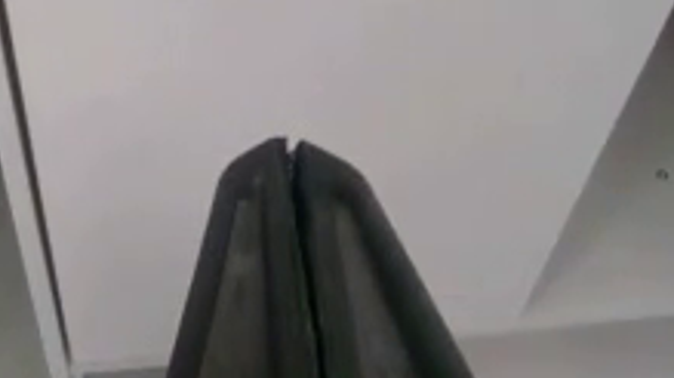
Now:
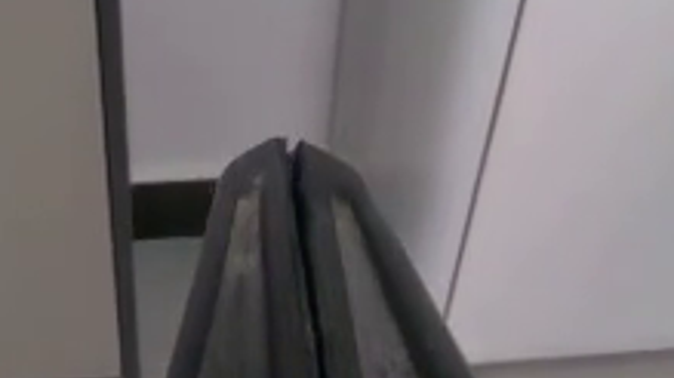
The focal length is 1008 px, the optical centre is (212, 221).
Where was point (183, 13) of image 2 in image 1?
out of view
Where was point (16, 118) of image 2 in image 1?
out of view
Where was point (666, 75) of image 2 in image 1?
[243, 76]
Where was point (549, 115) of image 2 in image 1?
[98, 126]
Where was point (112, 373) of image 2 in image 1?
out of view
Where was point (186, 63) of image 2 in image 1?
out of view
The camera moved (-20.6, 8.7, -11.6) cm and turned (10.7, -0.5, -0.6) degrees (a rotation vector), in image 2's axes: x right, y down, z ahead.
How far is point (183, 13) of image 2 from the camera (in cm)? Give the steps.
In image 1: out of view, so can't triangulate
Estimated depth ~ 73.0 cm
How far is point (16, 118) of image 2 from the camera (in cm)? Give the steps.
In image 1: out of view, so can't triangulate
Estimated depth ~ 45.7 cm
